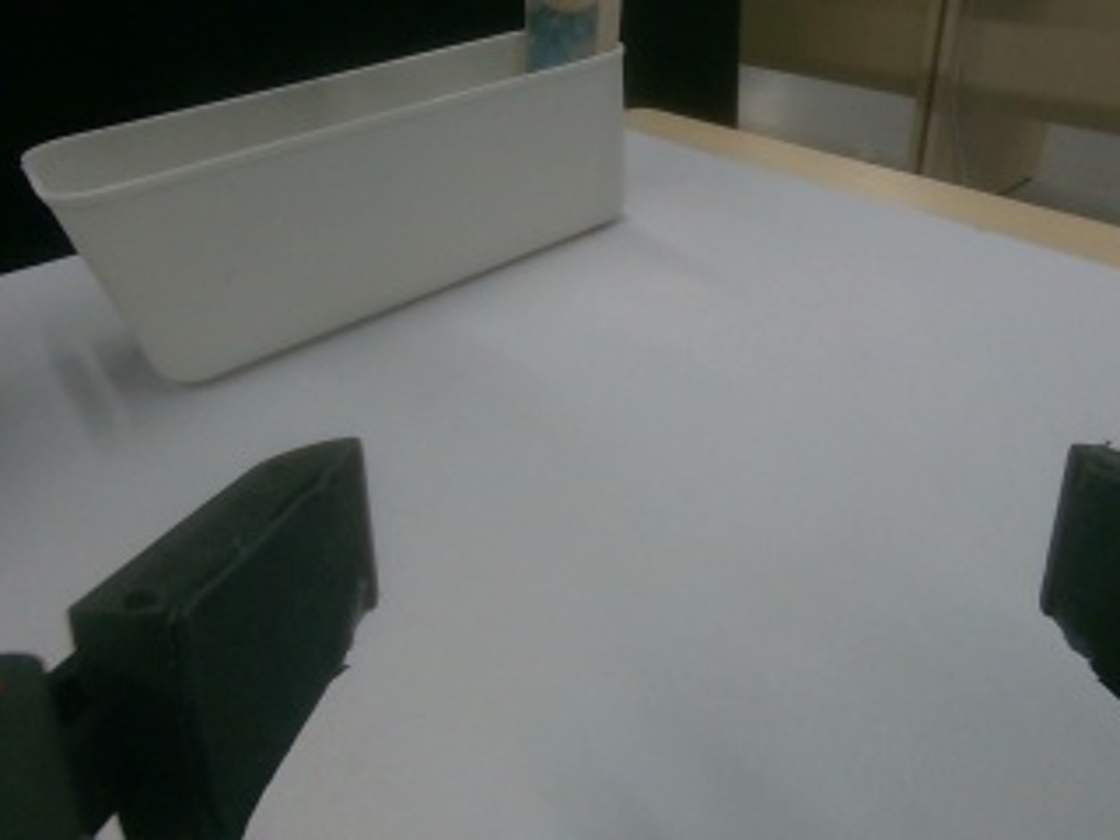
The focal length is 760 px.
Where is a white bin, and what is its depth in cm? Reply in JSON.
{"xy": [285, 208], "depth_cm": 33.0}
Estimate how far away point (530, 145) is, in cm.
39.1
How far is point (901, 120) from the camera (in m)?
2.430
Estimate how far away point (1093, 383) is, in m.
0.304
